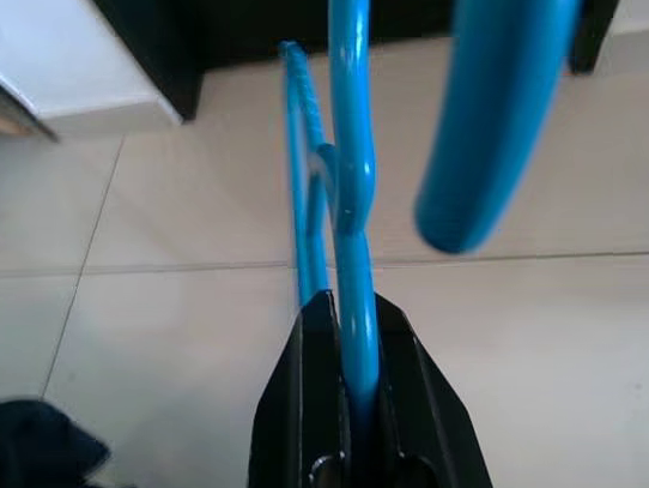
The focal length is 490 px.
Using depth, how far is pixel column 268, row 428 from pixel column 290, row 357? Between pixel column 268, row 428 and pixel column 290, row 357, the distance is 0.5 inches.
Need depth of pixel column 375, row 380 from the camera. Pixel column 375, row 380 appears at a camera distance of 2.9 inches.
Say the depth of pixel column 5, row 22. Along the camera's viewing axis, pixel column 5, row 22 is 35.5 inches out.
what's the real distance pixel column 443, row 136 to pixel column 375, row 380 The vector from pixel column 443, row 136 to pixel column 375, row 380 has a length of 1.4 inches.
What is the Euclidean distance between pixel column 359, row 381 and pixel column 5, row 22? The real-world distance between pixel column 359, row 381 and pixel column 5, row 22 is approximately 44.3 inches.
Looking from the camera, how much further away is pixel column 14, row 2 than pixel column 443, row 136? The additional distance from the camera to pixel column 14, row 2, beyond pixel column 443, row 136, is 31.1 inches.
Depth to pixel column 268, row 428, please. Pixel column 268, row 428 has a depth from the camera of 2.6 inches.
Find the distance between pixel column 290, row 357 and the camera. The camera is separated from pixel column 290, row 357 by 3.1 inches.
